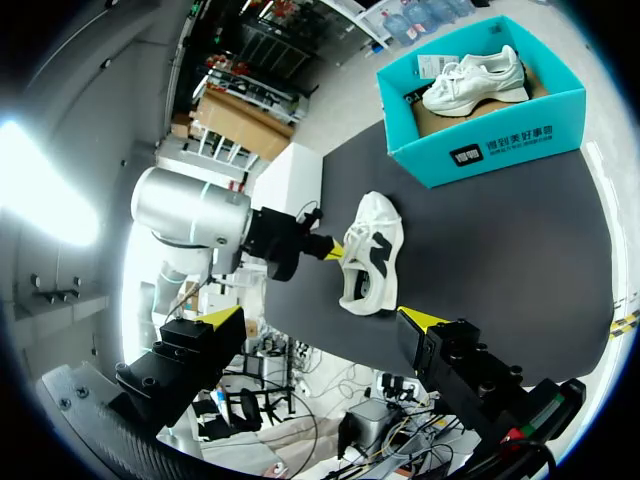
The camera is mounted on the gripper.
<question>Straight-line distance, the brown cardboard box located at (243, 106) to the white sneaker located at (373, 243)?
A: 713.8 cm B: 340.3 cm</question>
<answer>B: 340.3 cm</answer>
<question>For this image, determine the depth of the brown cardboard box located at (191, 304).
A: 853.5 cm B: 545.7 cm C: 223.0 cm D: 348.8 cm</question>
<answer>D: 348.8 cm</answer>
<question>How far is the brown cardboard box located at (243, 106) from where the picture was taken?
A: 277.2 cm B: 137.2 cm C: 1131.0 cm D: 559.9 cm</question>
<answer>A: 277.2 cm</answer>
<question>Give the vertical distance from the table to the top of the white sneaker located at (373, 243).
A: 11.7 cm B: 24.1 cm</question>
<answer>A: 11.7 cm</answer>
